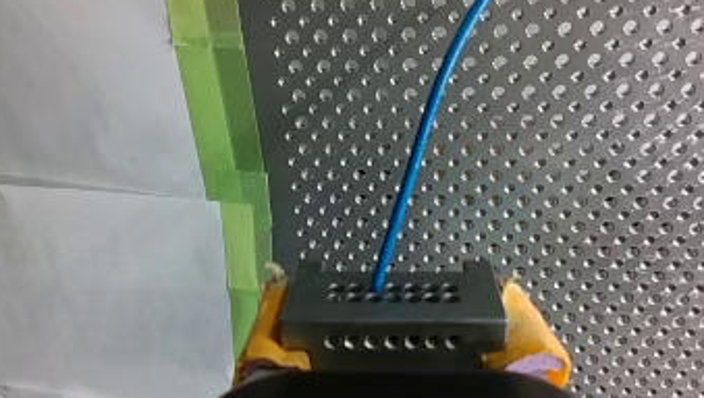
### What's the extra depth of point [169, 183] beyond the table at pixel [615, 162] (centimeters)?
7.4

### What's the extra depth of point [38, 363] beyond point [187, 179] (centimeters)?
14.6

### Point [44, 193] is how far from the camera (centimeters)?
52.9

### What's the z-distance of point [183, 108] from the camera (centimeters)?
47.0

### Estimate how far from the lens point [100, 212] is. Use centimeters.
52.7

### how far away is the table at pixel [615, 162] from point [44, 193]
Use centimeters.
44.7

### Quick one: depth of point [181, 185] (centimeters)?
49.9

